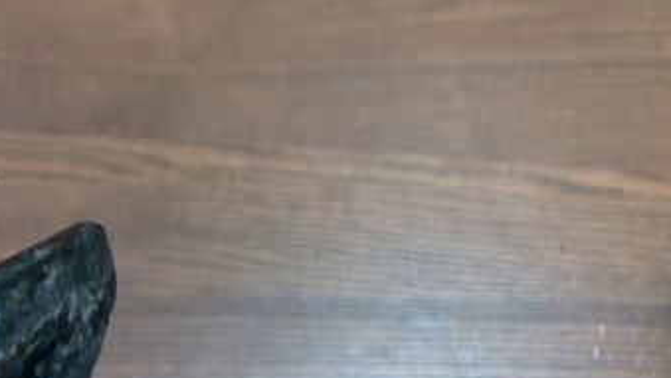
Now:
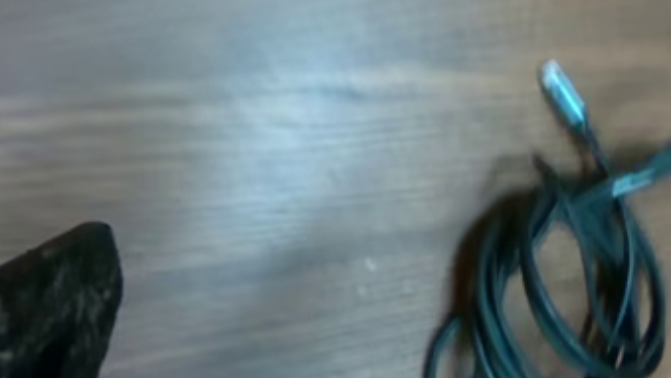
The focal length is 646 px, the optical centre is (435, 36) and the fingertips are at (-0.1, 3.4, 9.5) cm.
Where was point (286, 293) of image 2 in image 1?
[530, 343]
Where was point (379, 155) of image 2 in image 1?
[598, 237]
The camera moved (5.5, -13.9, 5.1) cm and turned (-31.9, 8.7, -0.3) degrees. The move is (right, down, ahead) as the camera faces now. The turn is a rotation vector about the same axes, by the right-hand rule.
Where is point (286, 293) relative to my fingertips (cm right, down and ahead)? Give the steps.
Match in image 1: (530, 343)
Lens distortion: small
Without the rotation = (530, 343) rotated by (31.9, -8.7, 0.3) degrees = (424, -39)
Disparity in y = -39 - 293 = -332 px
Pixels from centre = -39 - 36 = -75 px
Depth = (focal length * move down - pixels from centre * move ahead) / disparity = (646 * (-13.9) - (-75) * 5.1) / (-332) = (-8979.4 - (-382.5)) / (-332) = -8596.9 / (-332) = 25.9 cm
Right of the camera = (x - centre x) * depth / focal length = (286 - 435) * 25.9 / 646 = -6.0 cm
Down from the camera = (y - centre y) * depth / focal length = (293 - 36) * 25.9 / 646 = 10.3 cm
From the fingertips = (right, down, depth) - fingertips = (-6.0, 10.3, 25.9) - (-0.1, 3.4, 9.5) = (-5.9, 6.9, 16.4) cm
Between the fingers? no
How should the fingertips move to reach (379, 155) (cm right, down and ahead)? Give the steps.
Match in image 1: (598, 237)
Lens distortion: small
Without the rotation = (598, 237) rotated by (31.9, -8.7, 0.3) degrees = (493, -133)
Disparity in y = -133 - 155 = -288 px
Pixels from centre = -133 - 36 = -169 px
Depth = (focal length * move down - pixels from centre * move ahead) / disparity = (646 * (-13.9) - (-169) * 5.1) / (-288) = (-8979.4 - (-861.9)) / (-288) = -8117.5 / (-288) = 28.2 cm
Right of the camera = (x - centre x) * depth / focal length = (379 - 435) * 28.2 / 646 = -2.4 cm
Down from the camera = (y - centre y) * depth / focal length = (155 - 36) * 28.2 / 646 = 5.2 cm
From the fingertips = (right, down, depth) - fingertips = (-2.4, 5.2, 28.2) - (-0.1, 3.4, 9.5) = (-2.3, 1.8, 18.7) cm
Between the fingers? no
